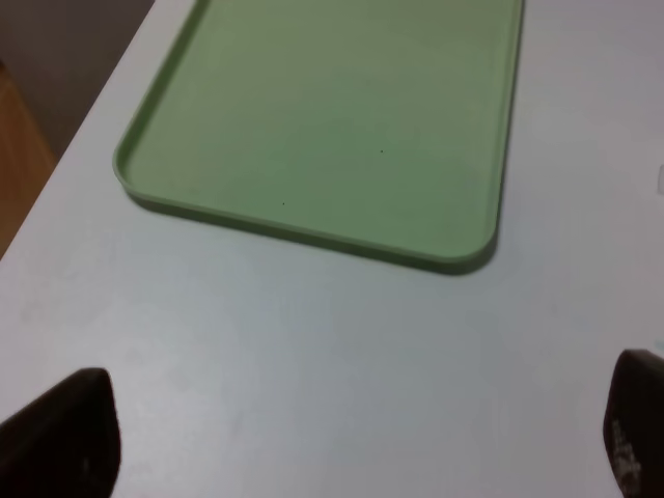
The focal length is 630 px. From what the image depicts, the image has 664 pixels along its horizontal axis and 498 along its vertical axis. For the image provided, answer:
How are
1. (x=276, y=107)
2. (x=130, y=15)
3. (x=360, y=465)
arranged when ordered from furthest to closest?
(x=130, y=15), (x=276, y=107), (x=360, y=465)

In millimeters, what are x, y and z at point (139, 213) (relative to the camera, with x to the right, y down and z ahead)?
(-127, -22, 419)

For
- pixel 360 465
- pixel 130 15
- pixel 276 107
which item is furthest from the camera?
pixel 130 15

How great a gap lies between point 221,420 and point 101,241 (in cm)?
14.5

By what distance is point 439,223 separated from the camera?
0.418m

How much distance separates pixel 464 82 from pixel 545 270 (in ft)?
0.549

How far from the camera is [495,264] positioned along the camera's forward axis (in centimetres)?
40.4

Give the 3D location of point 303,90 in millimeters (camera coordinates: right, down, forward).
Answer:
(-21, -117, 478)

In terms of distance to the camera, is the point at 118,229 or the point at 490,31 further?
the point at 490,31

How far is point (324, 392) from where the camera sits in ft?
1.173

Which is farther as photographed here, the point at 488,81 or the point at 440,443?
the point at 488,81

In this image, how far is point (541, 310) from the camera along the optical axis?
0.388 m

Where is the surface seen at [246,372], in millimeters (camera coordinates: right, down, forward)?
(-49, 73, 363)

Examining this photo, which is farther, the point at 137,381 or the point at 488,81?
the point at 488,81

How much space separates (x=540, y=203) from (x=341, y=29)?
8.50 inches

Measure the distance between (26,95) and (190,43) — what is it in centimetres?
64.8

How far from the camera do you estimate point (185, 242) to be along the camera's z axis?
1.339 feet

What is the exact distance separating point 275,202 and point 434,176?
111 millimetres

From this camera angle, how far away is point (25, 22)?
0.895m

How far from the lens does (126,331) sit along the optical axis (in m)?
0.374

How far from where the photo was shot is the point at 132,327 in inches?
14.81

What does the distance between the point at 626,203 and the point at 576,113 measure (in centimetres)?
8.4

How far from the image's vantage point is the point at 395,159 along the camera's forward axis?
17.52 inches
